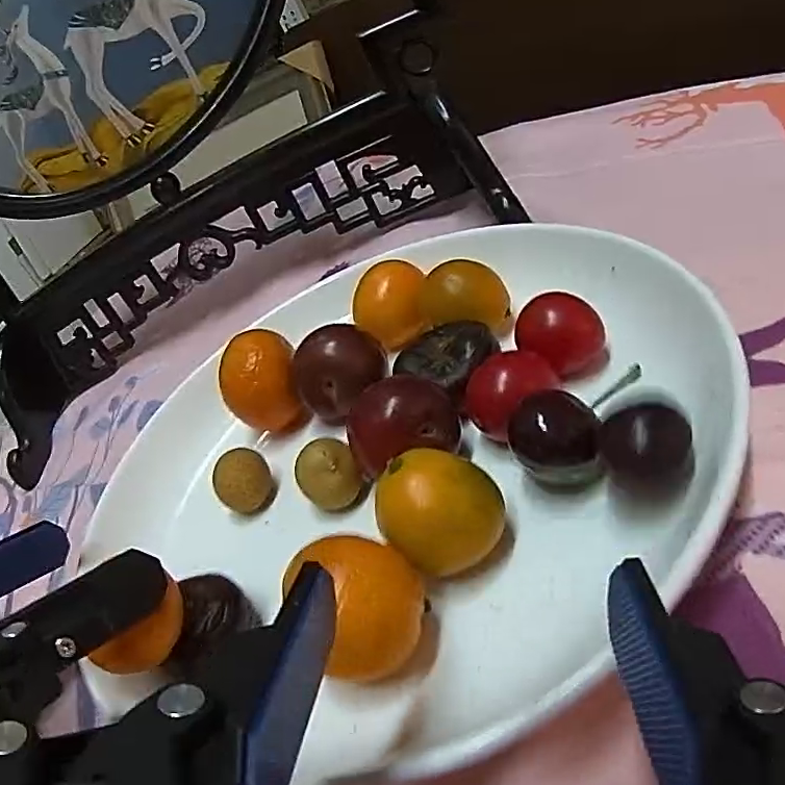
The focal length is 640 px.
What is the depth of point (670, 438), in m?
0.163
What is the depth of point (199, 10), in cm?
29.7
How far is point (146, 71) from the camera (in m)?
0.309
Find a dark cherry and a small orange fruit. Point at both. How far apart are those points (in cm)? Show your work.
Dark cherry: pixel (551, 426), depth ≈ 18.6 cm
Small orange fruit: pixel (378, 590), depth ≈ 15.5 cm
Offset across the image ≈ 6.1 cm
Depth offset = 18.6 - 15.5 = 3.1 cm
Distance = √(offset across the image² + depth offset²) = √(6.1² + 3.1²) = 6.8 cm
